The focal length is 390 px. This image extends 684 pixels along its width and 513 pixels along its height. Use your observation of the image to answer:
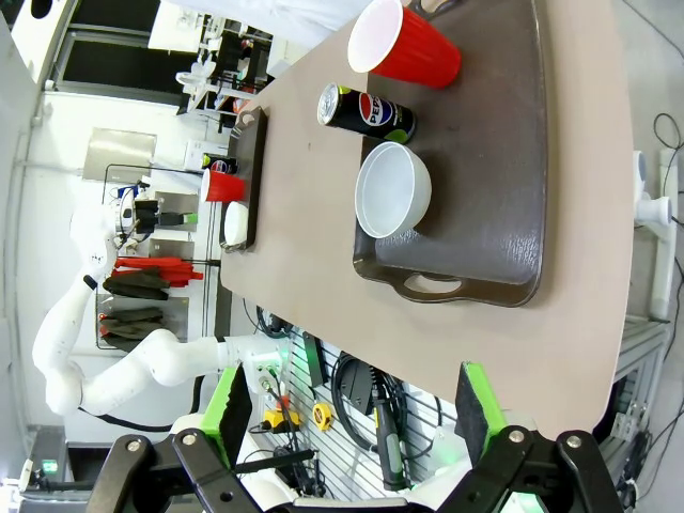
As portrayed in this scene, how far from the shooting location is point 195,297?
14.885 feet

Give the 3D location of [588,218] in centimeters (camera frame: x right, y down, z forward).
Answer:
(21.2, -4.0, 28.8)

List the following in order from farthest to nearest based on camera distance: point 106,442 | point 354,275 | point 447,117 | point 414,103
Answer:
1. point 106,442
2. point 354,275
3. point 414,103
4. point 447,117

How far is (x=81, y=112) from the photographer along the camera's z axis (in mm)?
3580

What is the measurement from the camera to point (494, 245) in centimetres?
37.5

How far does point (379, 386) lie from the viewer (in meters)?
0.714

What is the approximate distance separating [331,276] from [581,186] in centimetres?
42.8

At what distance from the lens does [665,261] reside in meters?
0.746

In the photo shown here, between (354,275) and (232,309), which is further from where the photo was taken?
(232,309)

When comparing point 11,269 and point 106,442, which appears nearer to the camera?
point 11,269

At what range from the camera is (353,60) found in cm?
40.0

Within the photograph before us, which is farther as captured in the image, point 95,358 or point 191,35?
point 95,358

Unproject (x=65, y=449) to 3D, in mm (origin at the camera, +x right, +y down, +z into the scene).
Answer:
(-3677, 2452, 3776)

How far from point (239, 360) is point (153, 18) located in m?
5.027

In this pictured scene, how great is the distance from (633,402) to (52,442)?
19.053ft

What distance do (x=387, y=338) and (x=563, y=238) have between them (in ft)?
0.903

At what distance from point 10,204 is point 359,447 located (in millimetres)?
4498

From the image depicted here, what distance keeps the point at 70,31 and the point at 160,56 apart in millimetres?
1365

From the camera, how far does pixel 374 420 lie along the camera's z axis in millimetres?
746

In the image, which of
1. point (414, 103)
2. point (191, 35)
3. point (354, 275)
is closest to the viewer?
point (414, 103)

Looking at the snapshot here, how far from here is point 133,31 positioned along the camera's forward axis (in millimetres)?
3824

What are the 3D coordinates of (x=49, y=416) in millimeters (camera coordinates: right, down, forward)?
(-3695, 1912, 3613)

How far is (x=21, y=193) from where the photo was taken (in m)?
3.294
